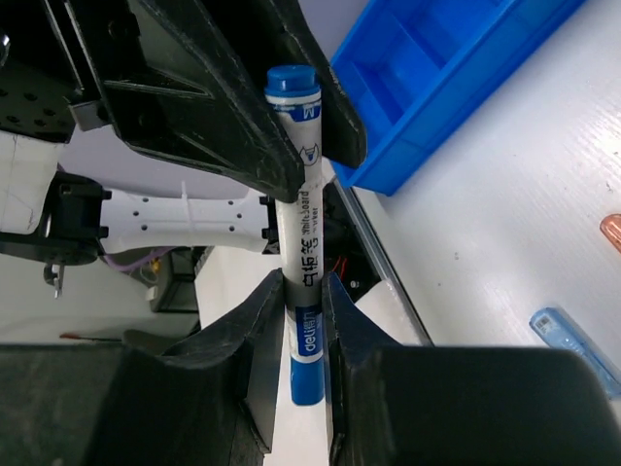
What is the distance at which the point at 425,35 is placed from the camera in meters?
0.516

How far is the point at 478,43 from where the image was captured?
361mm

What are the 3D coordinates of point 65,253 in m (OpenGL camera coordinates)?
(-0.264, -0.022, -0.413)

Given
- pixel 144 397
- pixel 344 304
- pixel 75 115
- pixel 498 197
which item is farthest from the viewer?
pixel 498 197

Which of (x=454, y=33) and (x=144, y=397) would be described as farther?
(x=454, y=33)

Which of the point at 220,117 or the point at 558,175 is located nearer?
the point at 220,117

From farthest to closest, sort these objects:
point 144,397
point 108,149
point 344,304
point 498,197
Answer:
point 108,149
point 498,197
point 344,304
point 144,397

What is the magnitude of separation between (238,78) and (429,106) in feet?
1.191

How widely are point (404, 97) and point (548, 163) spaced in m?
0.228

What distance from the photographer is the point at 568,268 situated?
34.4 centimetres

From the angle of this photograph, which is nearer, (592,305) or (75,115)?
(75,115)

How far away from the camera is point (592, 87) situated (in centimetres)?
34.8

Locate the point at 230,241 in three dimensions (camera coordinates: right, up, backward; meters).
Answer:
(-0.101, -0.011, -0.489)

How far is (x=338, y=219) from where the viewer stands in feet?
1.951

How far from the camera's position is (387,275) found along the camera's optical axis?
515 mm

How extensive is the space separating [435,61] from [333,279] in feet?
1.477

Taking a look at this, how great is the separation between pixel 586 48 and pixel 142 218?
497mm

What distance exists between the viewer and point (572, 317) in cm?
33.6

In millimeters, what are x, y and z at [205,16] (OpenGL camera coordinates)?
(-28, 58, -102)

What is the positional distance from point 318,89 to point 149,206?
398mm

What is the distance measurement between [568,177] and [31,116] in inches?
17.05

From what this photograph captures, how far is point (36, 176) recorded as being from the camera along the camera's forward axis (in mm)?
311

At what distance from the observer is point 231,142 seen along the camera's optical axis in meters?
0.111
